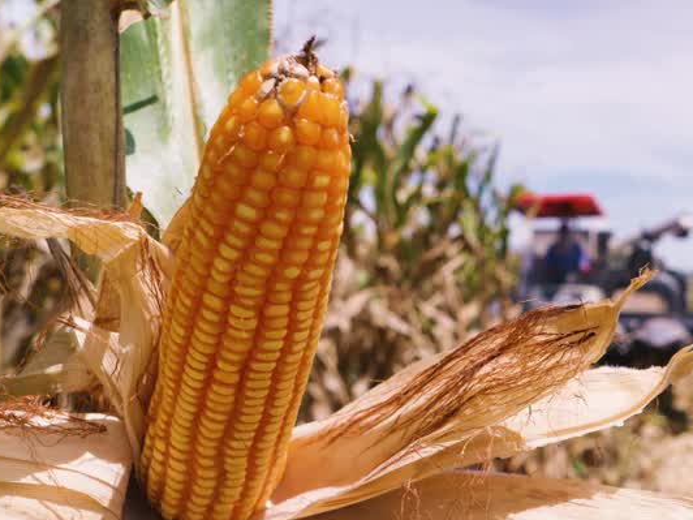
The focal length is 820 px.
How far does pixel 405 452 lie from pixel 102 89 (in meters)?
0.51

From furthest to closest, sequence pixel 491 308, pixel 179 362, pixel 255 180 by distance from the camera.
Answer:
pixel 491 308
pixel 179 362
pixel 255 180

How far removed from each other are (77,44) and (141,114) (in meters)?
0.15

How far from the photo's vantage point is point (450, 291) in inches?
145

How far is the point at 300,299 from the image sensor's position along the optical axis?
2.78 feet

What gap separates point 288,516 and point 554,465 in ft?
6.89

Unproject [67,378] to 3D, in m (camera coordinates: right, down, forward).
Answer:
(-0.31, 0.13, 0.99)

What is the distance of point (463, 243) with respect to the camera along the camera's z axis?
4318mm

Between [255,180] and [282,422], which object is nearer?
[255,180]

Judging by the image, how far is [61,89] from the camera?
921 mm

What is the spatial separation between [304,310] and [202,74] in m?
0.40

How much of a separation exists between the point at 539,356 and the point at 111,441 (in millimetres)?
498

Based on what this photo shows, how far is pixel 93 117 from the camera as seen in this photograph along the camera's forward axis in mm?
910

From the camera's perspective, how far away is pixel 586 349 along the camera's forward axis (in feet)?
2.93

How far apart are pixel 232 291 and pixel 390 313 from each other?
98.4 inches

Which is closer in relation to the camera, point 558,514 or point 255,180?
point 255,180

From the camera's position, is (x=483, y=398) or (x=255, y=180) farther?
(x=483, y=398)

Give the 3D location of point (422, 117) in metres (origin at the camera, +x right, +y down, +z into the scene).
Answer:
(0.36, -0.65, 3.78)

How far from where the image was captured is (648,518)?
2.93 ft

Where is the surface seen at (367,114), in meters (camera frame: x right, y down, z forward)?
(0.11, -0.66, 3.74)

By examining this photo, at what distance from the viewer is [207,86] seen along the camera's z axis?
3.58 feet

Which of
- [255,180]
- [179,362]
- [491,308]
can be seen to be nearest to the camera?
[255,180]

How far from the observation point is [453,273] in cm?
411
